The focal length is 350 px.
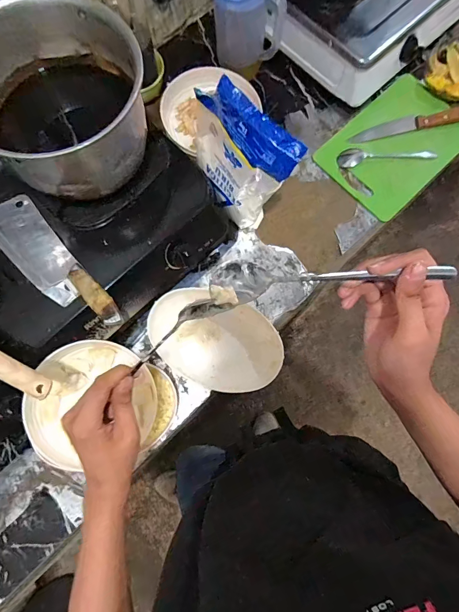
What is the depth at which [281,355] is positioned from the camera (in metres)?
0.583

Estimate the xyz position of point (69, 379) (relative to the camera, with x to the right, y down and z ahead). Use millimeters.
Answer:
(-253, 118, 557)

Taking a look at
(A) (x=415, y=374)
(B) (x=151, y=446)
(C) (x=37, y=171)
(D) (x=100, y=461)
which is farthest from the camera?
(B) (x=151, y=446)

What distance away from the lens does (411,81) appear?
75.8 cm

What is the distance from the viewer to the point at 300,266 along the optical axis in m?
0.662

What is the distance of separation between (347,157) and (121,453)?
68.5 centimetres

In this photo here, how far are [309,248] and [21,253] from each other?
19.31 inches

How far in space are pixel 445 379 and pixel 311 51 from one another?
1313mm

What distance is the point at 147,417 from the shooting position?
1.838 ft

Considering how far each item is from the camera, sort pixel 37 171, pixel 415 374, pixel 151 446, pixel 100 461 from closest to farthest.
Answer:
pixel 415 374, pixel 100 461, pixel 37 171, pixel 151 446

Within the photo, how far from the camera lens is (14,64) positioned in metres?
0.521

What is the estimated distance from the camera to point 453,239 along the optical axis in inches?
64.26

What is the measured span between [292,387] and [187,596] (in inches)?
45.15

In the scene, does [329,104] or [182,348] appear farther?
[329,104]

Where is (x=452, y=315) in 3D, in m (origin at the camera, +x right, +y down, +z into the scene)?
(0.961, 0.045, 1.483)

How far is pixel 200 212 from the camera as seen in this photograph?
0.599 m

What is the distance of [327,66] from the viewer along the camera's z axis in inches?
27.04

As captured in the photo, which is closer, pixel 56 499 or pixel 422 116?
pixel 56 499

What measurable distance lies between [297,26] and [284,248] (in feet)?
1.315

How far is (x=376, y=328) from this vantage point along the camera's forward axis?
334mm

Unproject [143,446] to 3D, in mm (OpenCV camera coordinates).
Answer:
(-138, 227, 557)

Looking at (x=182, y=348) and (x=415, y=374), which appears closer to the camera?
(x=415, y=374)

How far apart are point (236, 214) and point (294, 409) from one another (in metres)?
0.976
